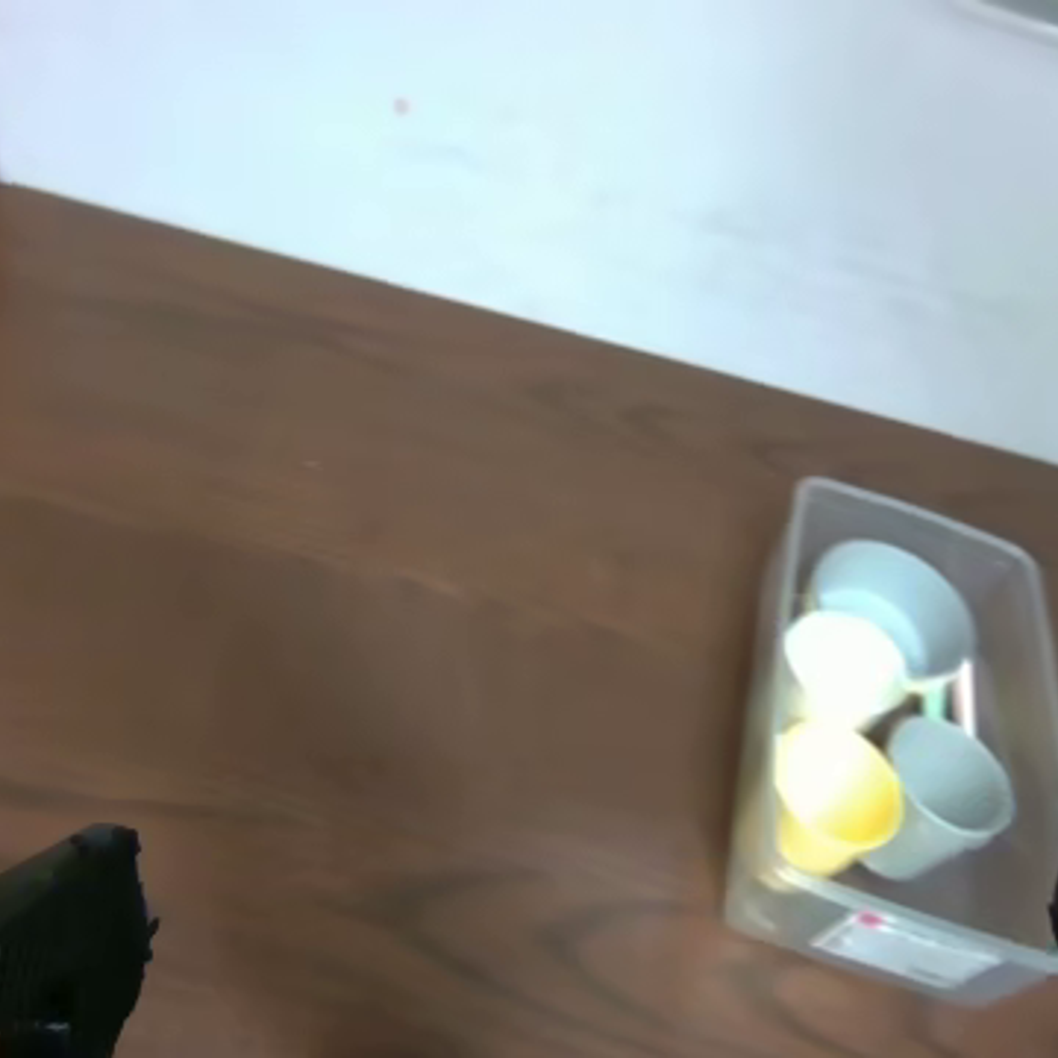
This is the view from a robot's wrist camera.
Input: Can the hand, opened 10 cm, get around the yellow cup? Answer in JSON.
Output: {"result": true}
